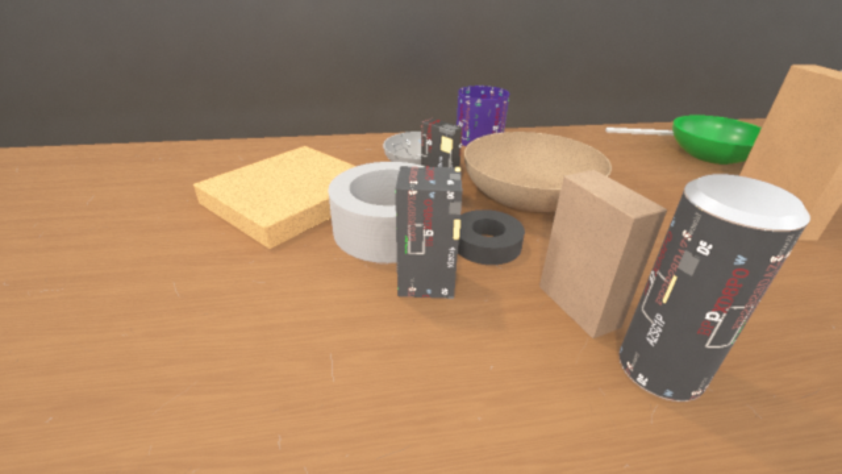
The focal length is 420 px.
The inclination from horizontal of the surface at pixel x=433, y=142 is 90°.
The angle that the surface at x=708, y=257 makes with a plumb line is 0°.
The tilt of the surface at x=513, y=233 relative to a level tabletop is 1°.
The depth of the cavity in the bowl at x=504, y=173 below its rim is 1.8 in.
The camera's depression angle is 34°.
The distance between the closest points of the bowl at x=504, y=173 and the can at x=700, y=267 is 5.7 in.
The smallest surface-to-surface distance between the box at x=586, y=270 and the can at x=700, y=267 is 0.5 in.
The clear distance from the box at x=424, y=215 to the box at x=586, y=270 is 2.8 in.
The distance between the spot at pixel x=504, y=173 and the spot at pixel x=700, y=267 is 12.8 in.
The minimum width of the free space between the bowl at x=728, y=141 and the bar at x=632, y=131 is 1.3 in.
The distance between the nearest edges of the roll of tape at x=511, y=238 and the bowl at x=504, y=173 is 0.6 in.
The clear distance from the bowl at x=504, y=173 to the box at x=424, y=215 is 3.7 in.
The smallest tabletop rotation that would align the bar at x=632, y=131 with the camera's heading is 85°.
